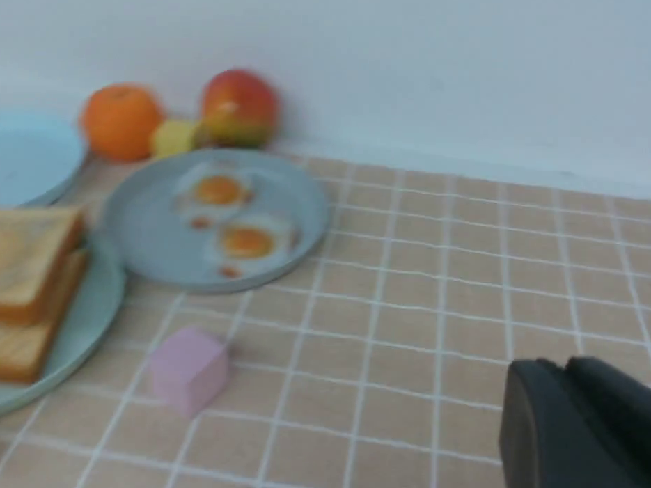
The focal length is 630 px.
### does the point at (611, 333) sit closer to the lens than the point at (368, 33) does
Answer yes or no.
yes

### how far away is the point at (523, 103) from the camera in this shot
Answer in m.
It's roughly 0.595 metres from the lens.

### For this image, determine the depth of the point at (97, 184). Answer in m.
It's roughly 0.586 metres from the lens.

